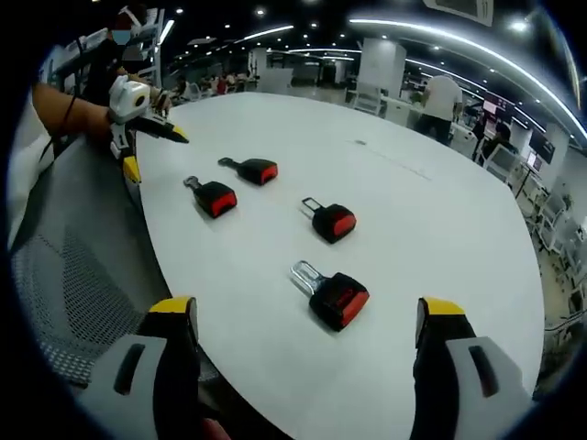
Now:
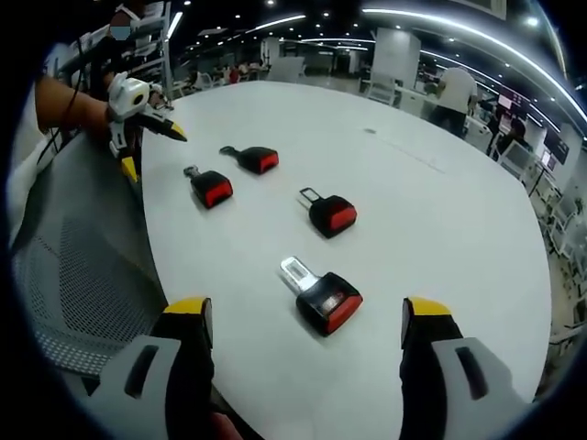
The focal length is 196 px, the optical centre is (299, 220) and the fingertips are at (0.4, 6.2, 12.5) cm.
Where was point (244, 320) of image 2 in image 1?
[257, 321]
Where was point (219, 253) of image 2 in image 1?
[228, 261]
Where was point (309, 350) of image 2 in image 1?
[322, 344]
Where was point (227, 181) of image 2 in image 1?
[231, 192]
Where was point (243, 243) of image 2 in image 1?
[251, 251]
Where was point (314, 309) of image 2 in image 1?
[329, 307]
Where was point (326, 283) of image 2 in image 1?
[336, 283]
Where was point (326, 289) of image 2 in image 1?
[338, 288]
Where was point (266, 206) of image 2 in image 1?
[269, 216]
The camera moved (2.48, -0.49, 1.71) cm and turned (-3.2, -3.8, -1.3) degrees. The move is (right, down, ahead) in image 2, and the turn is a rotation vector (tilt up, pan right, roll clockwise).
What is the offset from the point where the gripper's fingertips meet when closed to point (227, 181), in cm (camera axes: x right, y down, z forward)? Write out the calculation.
In image 1: (231, 192)
Lens distortion: too large to triangulate
Depth by eye ≈ 28.7 cm
Right of the camera ≈ -11.3 cm
Down from the camera ≈ -6.1 cm
From the fingertips = (right, down, depth) - fingertips = (-11.3, -6.1, 28.7) - (0.4, 6.2, 12.5) = (-11.7, -12.3, 16.2) cm
Between the fingers? no
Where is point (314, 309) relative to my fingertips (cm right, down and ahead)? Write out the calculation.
In image 1: (329, 307)
Lens distortion: small
With the camera's turn undone = (329, 307) rotated by (3.2, 3.8, 1.3) degrees = (340, 296)
Parallax in x = 340 - 314 = 26 px
Pixels from centre = 340 - 299 = 41 px
Depth = (focal length * move right - pixels from centre * move ahead) / parallax = (196 * 2.48 - 41 * 1.71) / 26 = (486.08 - 70.11) / 26 = 415.97 / 26 = 16.0 cm
Right of the camera ≈ 1.3 cm
Down from the camera ≈ 7.9 cm
From the fingertips = (right, down, depth) - fingertips = (1.3, 7.9, 16.0) - (0.4, 6.2, 12.5) = (0.9, 1.7, 3.5) cm
Between the fingers? no
